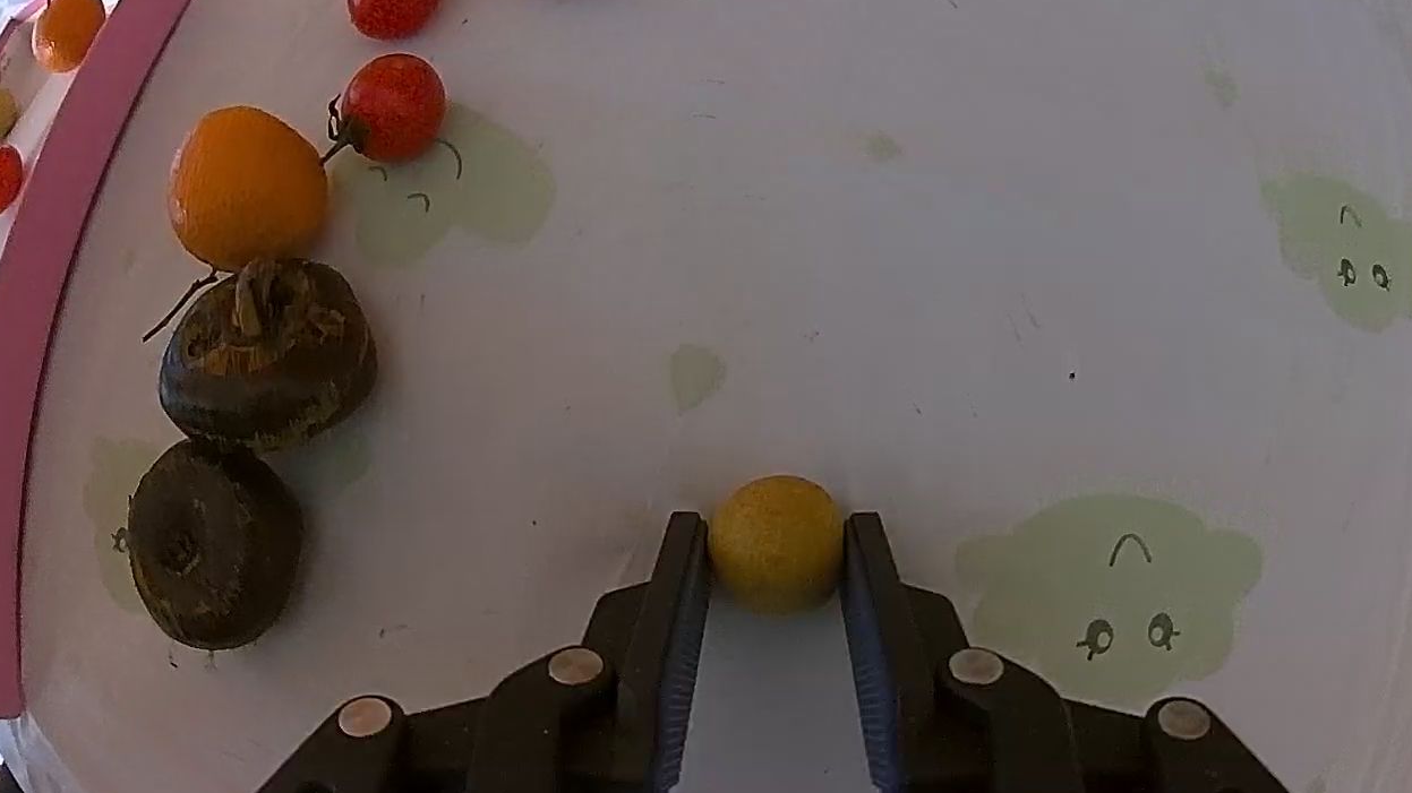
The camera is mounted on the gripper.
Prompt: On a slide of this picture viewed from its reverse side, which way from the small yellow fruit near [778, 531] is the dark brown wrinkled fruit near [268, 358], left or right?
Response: Right.

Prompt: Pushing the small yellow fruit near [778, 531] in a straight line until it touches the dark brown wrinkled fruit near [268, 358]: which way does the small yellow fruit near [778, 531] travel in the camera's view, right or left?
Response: Left.

